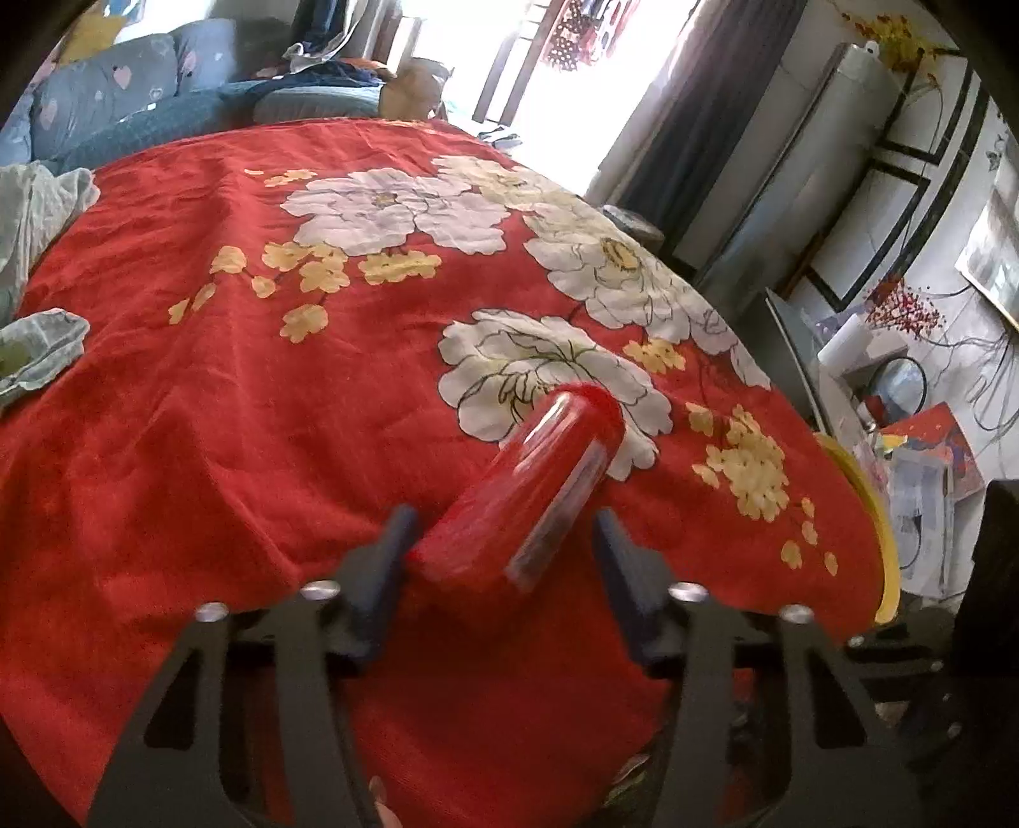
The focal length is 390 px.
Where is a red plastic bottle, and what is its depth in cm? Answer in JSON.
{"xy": [486, 553], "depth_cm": 9.6}
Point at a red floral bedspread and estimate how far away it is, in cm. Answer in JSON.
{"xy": [327, 314], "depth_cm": 15.5}
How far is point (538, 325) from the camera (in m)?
0.201
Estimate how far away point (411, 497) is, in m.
0.124
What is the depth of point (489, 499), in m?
0.107
